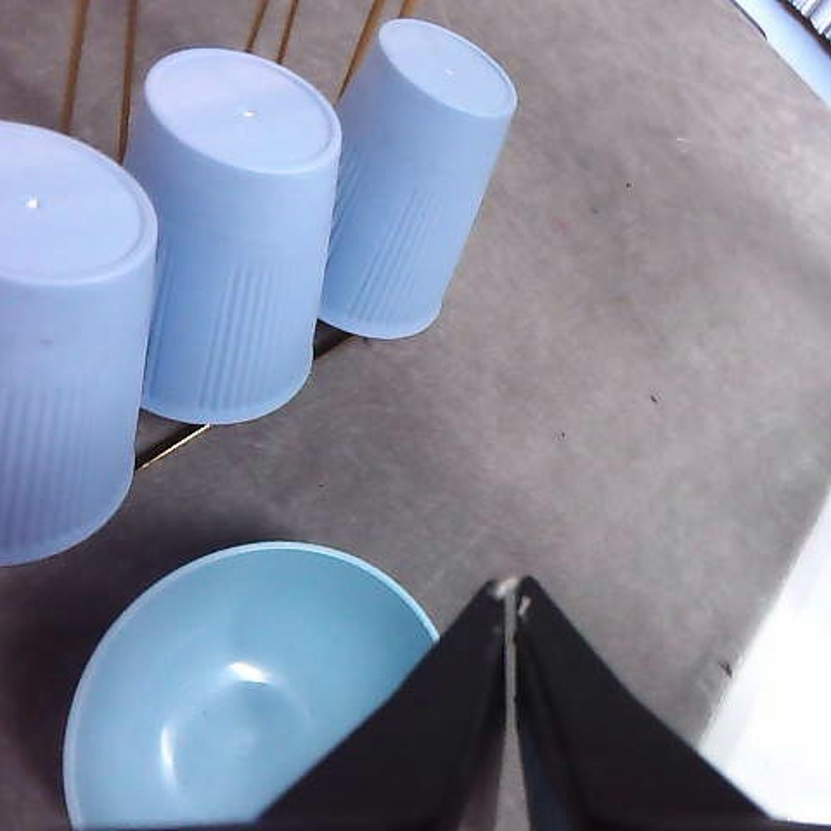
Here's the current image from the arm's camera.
Measured against the claw, the bowl at (244, 665) lies left.
In the wrist camera image, the vertical offset of the bowl at (244, 665) from the gripper's pointing line is 12 cm down.
The approach depth from the fingertips to the bowl at (244, 665) is about 14 cm.
